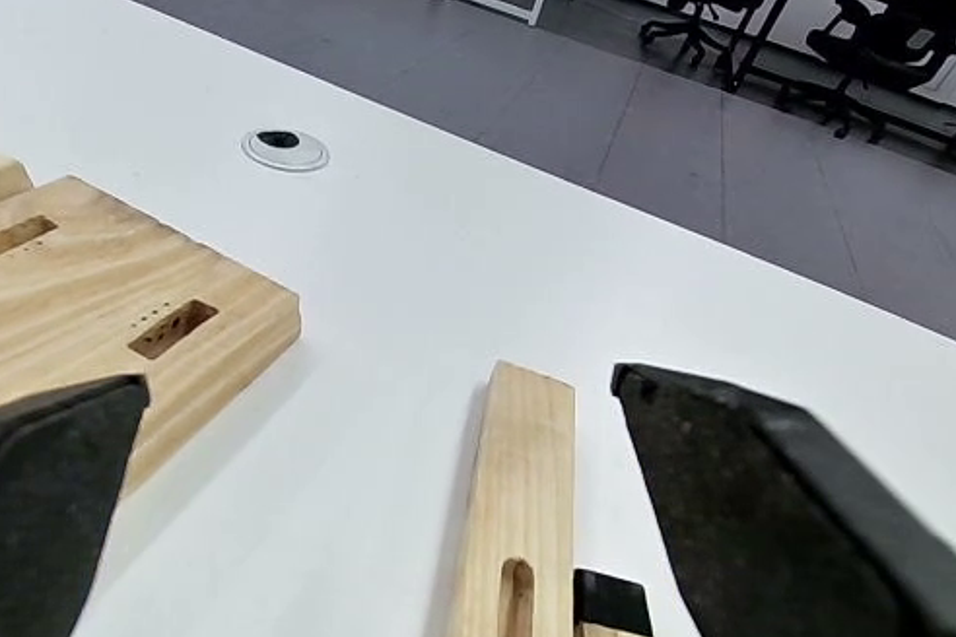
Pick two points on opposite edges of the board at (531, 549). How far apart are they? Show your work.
Actual span ≈ 3.5 cm
Edge pixels: (462, 549), (571, 550)
Apparent span = √((571 - 462)² + (550 - 549)²) = 109 px
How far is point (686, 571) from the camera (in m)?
0.08
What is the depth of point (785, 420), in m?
0.07
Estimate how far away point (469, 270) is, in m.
0.33
